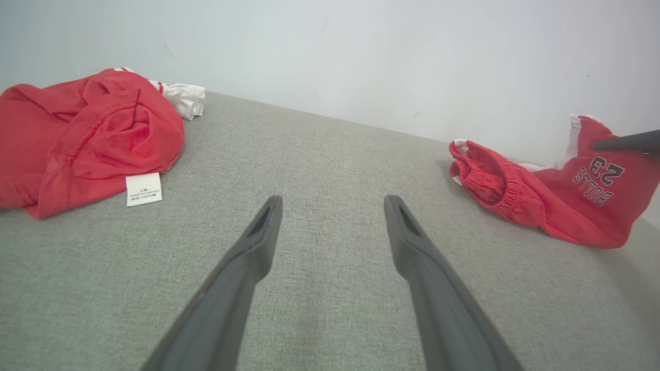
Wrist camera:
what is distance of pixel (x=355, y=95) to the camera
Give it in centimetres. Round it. Roughly 59 cm.
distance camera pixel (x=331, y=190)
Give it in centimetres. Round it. Pixel (x=331, y=190) sits about 27 cm away.
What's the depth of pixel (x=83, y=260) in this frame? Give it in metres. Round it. It's 0.17 m away.
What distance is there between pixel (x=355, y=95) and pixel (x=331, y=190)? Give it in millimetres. Estimated: 401 mm.
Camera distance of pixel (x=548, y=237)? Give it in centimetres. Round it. Somewhere near 30 cm.
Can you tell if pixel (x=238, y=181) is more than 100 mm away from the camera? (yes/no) Yes.
